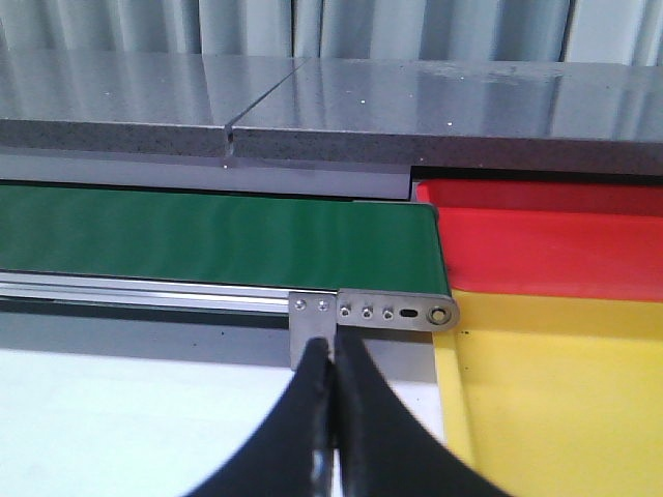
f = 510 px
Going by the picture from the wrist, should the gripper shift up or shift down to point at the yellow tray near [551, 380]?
down
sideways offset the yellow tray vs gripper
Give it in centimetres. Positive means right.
+15.2
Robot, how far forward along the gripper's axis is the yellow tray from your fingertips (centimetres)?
20.6
